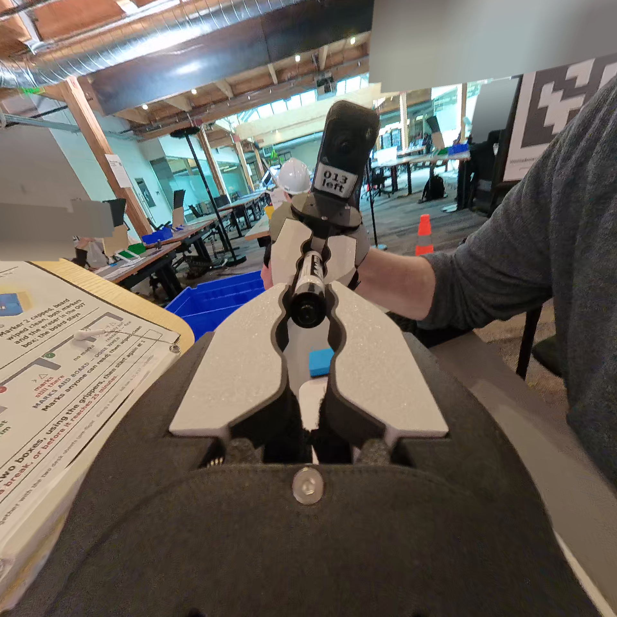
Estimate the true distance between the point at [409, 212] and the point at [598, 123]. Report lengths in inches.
182.5 in
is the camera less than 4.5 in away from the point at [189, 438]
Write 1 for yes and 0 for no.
1
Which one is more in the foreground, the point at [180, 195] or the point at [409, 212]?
the point at [180, 195]
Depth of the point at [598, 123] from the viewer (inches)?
8.9 in
